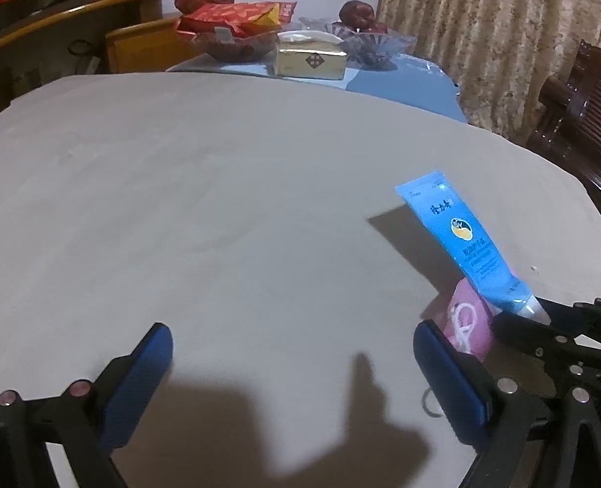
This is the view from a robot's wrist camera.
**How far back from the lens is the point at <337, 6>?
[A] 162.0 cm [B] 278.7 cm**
[A] 162.0 cm

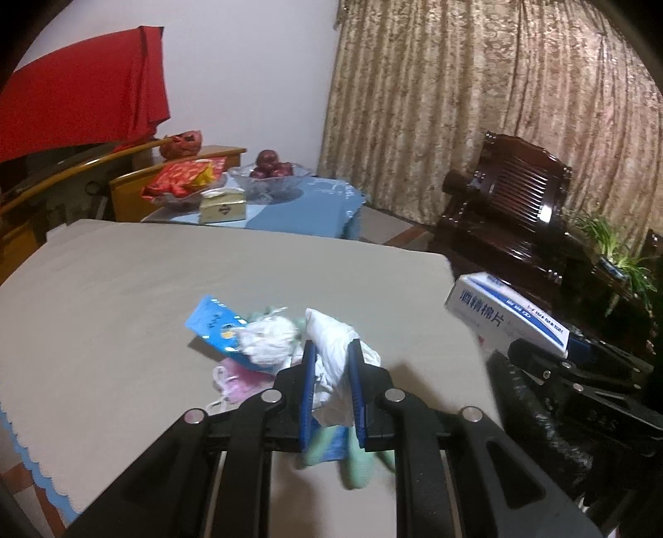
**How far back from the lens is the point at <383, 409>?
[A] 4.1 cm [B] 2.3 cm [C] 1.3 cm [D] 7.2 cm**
[D] 7.2 cm

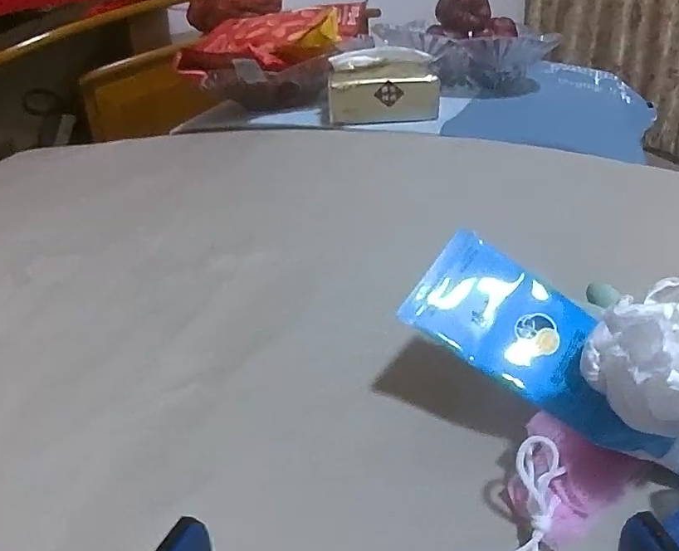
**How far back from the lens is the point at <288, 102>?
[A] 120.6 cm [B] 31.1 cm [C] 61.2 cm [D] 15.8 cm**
[C] 61.2 cm

